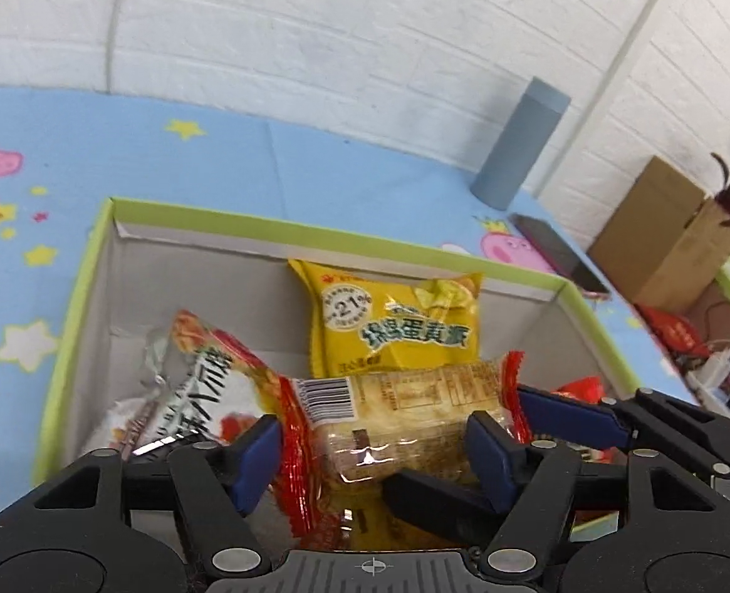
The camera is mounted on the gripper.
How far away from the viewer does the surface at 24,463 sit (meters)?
0.163 m.
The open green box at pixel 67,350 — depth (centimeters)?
12.4 cm.
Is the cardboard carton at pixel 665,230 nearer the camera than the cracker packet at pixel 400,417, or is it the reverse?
The cracker packet.
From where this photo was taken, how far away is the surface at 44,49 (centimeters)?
39.3 cm.
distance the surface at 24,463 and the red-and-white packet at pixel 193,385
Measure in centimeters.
10.4 cm.
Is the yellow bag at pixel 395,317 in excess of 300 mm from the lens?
Nope.
